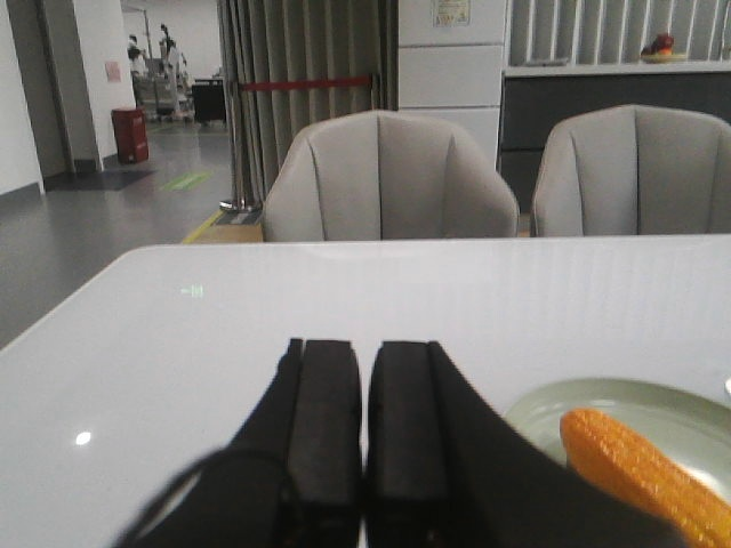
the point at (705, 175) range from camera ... 1.119m.
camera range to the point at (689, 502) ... 0.298m.
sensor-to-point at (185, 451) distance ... 0.417m.
